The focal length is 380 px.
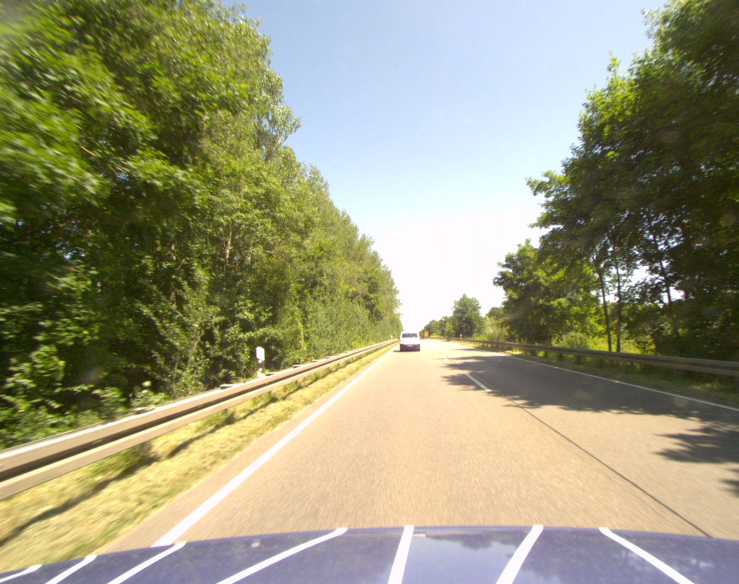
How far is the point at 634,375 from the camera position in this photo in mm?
11105

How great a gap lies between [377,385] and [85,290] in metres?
7.56

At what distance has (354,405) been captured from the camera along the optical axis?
876 centimetres

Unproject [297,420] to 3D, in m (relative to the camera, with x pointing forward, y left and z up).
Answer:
(7.50, 1.38, -2.55)

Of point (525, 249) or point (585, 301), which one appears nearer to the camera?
point (585, 301)

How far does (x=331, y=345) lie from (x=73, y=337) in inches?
616

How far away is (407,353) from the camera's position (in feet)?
101

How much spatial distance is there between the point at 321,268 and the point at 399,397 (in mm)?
14922

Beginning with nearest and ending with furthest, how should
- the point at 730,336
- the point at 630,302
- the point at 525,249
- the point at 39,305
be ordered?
the point at 39,305 < the point at 730,336 < the point at 630,302 < the point at 525,249

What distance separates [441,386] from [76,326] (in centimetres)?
864

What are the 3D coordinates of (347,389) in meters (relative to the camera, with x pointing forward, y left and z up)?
(11.52, 0.63, -2.97)

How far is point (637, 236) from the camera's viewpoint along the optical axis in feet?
50.2

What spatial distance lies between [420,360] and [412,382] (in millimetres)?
9272

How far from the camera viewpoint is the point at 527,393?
9221 millimetres

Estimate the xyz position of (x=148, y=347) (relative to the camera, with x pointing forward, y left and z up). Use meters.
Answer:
(13.15, 7.10, -1.86)

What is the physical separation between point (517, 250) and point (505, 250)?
4.47 ft

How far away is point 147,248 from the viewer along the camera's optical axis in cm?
949

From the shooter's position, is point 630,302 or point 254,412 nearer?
point 254,412

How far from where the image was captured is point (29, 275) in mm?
7217

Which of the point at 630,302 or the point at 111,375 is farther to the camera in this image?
the point at 630,302

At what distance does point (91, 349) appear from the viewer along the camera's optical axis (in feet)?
26.4

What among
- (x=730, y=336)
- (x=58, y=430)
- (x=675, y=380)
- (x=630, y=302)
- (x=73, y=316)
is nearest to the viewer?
(x=58, y=430)

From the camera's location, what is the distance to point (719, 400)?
7172 mm
